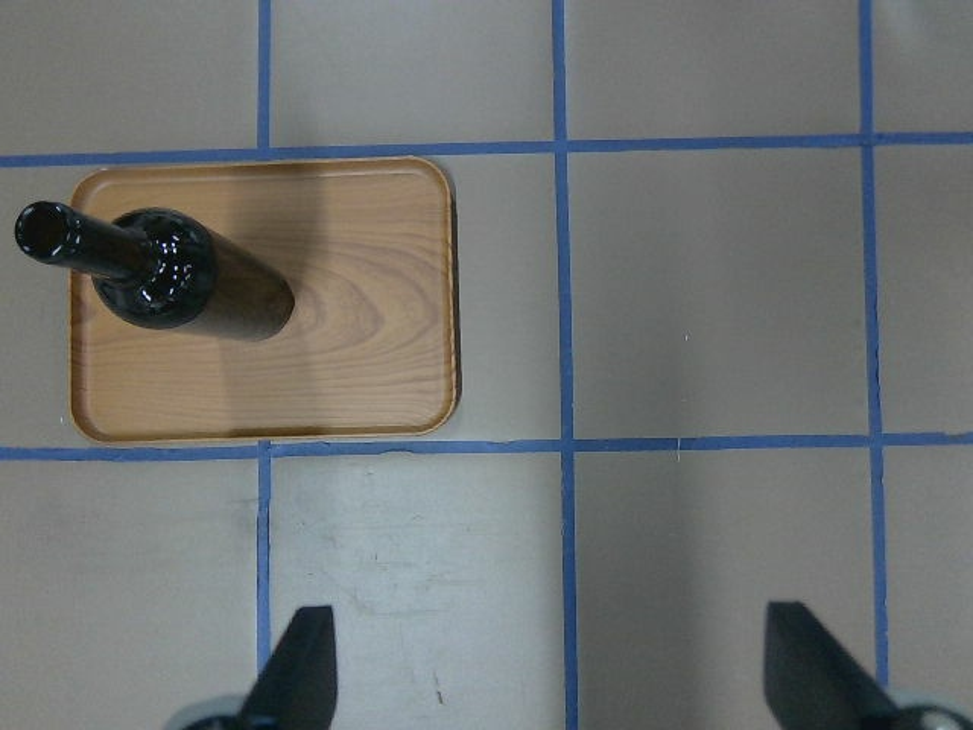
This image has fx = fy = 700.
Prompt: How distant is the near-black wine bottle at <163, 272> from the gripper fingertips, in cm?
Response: 31.9

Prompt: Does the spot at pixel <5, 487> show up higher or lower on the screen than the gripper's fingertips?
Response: higher

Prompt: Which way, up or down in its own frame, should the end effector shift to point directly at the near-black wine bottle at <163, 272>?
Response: up

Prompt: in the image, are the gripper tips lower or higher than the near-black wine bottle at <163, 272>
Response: lower

